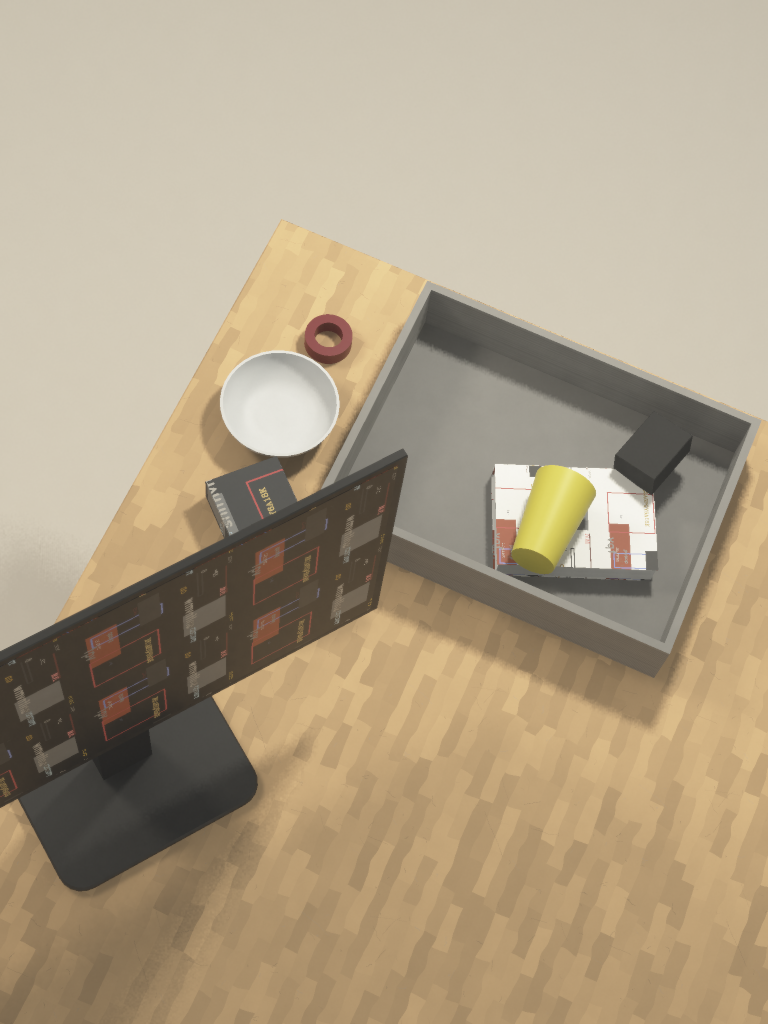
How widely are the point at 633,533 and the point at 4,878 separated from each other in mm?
747

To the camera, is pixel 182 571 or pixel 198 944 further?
pixel 198 944

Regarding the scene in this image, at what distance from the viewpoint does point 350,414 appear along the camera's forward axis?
78.54 inches

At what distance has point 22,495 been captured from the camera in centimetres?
281.0

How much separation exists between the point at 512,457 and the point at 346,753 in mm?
390

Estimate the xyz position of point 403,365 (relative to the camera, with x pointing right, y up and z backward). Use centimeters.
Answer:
(2.2, 16.7, -202.3)

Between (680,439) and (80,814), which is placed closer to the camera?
(80,814)

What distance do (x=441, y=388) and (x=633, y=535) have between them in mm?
278

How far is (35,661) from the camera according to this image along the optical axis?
54.77 inches

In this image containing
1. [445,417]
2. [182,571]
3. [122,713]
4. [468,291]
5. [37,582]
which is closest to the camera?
[182,571]

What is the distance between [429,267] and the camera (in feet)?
9.987

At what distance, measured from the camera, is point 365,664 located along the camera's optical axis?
6.147 feet

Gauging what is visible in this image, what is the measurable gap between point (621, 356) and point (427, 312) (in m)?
1.036

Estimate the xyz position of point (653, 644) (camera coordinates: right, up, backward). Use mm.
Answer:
(277, -136, -1827)

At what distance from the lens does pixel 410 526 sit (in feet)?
6.366

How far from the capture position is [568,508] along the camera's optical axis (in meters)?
1.861

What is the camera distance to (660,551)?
6.402 feet
